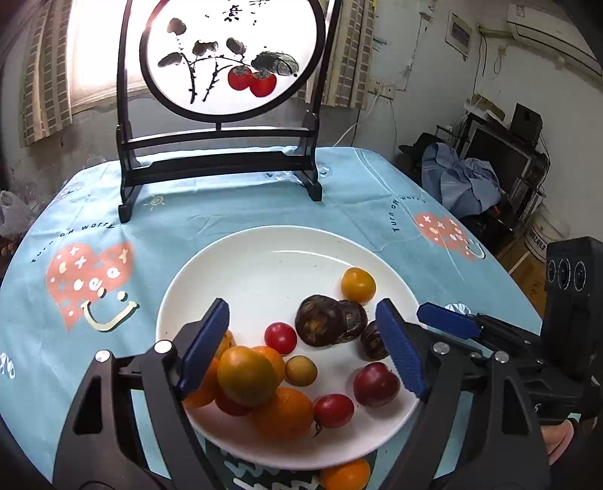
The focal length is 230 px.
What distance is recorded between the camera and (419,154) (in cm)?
101.8

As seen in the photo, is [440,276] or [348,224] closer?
[440,276]

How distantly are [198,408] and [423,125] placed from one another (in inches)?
61.36

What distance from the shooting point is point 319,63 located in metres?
0.316

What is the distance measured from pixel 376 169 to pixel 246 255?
0.439m

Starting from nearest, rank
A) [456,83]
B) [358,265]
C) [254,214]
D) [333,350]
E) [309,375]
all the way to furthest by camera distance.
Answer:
[309,375], [333,350], [358,265], [254,214], [456,83]

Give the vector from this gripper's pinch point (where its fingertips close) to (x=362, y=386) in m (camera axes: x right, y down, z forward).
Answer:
(0.048, 0.082, 0.021)

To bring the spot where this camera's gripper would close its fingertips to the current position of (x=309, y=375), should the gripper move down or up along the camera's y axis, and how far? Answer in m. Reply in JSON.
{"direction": "down", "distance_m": 0.077}

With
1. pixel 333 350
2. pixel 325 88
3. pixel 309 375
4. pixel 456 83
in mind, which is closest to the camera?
pixel 309 375

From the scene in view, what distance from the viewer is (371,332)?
0.629 ft

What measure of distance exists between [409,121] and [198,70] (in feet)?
4.100

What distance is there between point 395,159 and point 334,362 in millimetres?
1334

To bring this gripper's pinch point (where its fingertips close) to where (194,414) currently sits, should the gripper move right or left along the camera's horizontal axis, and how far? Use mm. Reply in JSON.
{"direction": "left", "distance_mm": 77}

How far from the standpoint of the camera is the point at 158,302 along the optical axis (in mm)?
209

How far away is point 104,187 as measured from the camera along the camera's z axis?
0.350 meters

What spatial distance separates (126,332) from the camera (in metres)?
0.171

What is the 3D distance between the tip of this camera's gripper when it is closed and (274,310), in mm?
109

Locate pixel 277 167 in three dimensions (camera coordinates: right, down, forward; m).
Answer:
(-0.046, -0.137, 0.427)

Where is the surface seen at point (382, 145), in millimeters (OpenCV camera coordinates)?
(457, -529, 1176)

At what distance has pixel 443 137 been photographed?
114.7 centimetres

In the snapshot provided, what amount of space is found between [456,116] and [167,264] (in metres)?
1.751

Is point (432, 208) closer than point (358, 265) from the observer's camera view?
No

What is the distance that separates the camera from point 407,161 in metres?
1.206

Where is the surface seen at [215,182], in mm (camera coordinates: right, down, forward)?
(-163, -108, 410)

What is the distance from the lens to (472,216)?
80.5cm

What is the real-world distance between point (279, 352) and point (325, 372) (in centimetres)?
4.9

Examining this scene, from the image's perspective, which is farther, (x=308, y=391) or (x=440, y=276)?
(x=440, y=276)
